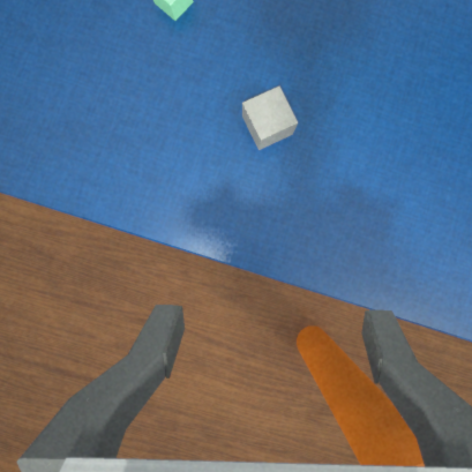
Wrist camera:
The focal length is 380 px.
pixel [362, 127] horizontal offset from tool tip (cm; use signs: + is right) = +10
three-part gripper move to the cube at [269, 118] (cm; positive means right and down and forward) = (-1, -1, +29)
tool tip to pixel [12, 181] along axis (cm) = 27
